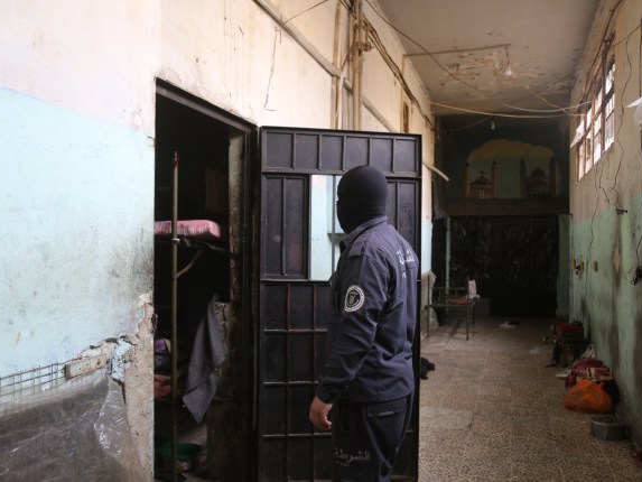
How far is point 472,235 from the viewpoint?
37.2ft

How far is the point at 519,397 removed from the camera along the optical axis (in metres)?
4.97

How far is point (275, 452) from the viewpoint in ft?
9.91

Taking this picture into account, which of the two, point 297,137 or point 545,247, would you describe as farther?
point 545,247

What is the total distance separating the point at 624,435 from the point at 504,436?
0.87 m

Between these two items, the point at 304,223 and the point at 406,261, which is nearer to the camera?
the point at 406,261

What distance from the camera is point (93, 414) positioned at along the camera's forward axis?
5.75ft

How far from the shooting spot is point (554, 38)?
664cm

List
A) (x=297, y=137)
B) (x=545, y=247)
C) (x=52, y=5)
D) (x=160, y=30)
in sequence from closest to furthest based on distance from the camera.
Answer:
(x=52, y=5), (x=160, y=30), (x=297, y=137), (x=545, y=247)

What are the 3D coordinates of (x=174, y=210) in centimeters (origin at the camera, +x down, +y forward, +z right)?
(-16, 266, -75)

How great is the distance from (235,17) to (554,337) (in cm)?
572

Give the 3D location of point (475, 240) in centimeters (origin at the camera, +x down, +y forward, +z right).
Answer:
(-1, 1134, 334)

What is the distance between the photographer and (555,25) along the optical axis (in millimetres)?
6251

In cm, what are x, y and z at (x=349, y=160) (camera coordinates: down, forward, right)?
(-47, 306, 16)

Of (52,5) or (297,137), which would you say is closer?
(52,5)

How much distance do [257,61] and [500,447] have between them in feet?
10.0

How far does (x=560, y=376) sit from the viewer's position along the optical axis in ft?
18.6

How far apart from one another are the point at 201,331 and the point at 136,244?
107 cm

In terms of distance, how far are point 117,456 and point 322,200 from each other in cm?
235

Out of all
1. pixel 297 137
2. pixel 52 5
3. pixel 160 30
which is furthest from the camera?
pixel 297 137

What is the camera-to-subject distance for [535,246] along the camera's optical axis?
11.0 m

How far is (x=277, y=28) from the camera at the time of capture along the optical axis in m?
3.25

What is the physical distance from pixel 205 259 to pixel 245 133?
3.02 ft
